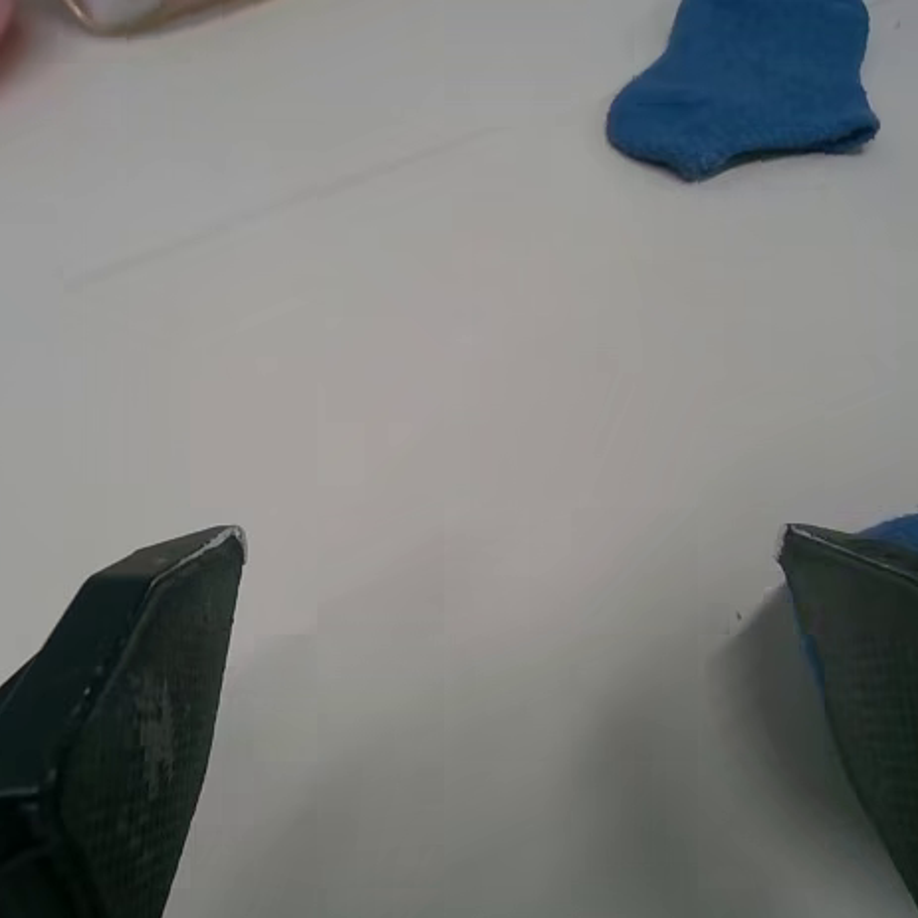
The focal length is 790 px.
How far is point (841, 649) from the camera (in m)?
0.086
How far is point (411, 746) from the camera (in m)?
0.126
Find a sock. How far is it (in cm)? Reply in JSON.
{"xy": [754, 78], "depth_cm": 29.0}
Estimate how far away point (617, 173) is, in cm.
26.3
